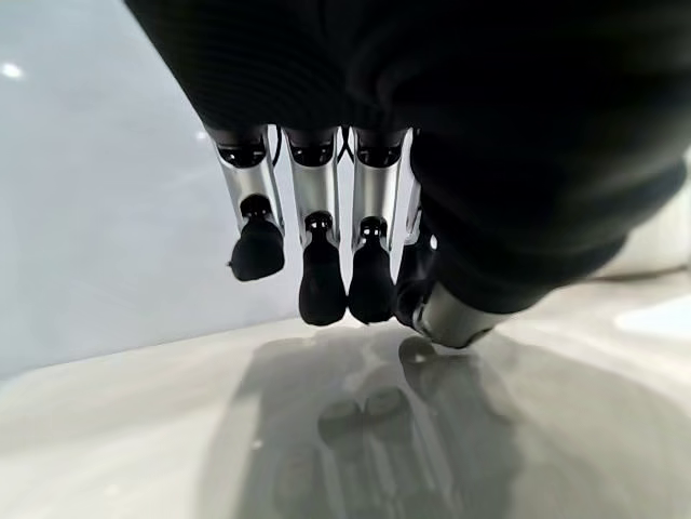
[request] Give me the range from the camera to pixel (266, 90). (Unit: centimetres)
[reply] Looks like 6.1 centimetres.
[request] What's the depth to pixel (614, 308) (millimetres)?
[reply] 119 millimetres or so.
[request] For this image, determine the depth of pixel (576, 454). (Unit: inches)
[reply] The depth is 2.8 inches.
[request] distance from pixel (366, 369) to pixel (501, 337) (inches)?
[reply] Close to 2.0 inches.
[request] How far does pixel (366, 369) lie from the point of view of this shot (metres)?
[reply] 0.130 metres from the camera.
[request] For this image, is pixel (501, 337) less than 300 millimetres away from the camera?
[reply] Yes.
